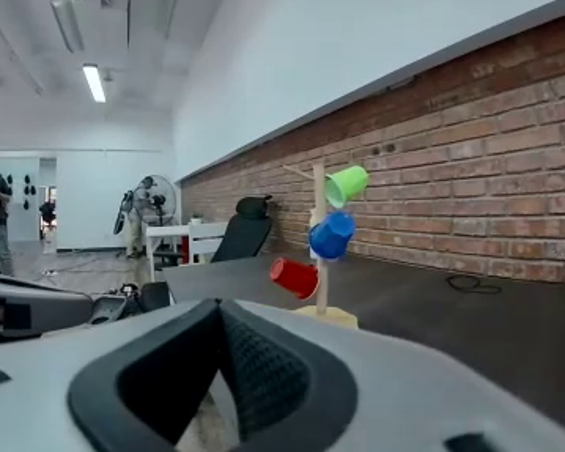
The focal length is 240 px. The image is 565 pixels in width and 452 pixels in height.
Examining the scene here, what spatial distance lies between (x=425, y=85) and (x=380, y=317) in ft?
2.543

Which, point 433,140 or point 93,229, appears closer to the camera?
point 433,140

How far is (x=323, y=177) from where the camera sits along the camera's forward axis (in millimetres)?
480

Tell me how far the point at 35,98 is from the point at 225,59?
480.8 cm

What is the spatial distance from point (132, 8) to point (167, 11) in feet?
1.380

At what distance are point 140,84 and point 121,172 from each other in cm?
188.4

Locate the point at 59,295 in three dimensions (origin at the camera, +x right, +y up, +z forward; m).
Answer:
(-0.149, -0.057, 0.119)

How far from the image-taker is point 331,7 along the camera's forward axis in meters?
0.819

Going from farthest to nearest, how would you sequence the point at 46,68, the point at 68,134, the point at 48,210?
the point at 48,210 → the point at 68,134 → the point at 46,68

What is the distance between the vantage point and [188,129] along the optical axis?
3.242 meters

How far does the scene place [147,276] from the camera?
2.880 meters

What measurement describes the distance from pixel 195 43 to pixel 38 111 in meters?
3.951

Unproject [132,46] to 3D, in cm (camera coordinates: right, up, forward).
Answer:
(-196.0, 247.3, 223.8)

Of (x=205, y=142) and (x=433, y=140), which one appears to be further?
(x=205, y=142)

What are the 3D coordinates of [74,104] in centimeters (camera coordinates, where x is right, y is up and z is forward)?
(-424.3, 244.9, 326.7)

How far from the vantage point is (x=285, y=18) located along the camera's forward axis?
3.520ft

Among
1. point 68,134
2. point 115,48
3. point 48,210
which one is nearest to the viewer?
point 115,48

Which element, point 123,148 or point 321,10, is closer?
point 321,10

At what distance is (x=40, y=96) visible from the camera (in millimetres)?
2802

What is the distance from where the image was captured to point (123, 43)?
5.581 ft

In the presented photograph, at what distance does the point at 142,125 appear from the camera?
413.3 centimetres

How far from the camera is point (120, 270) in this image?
118.38 inches

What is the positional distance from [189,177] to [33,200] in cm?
406.2
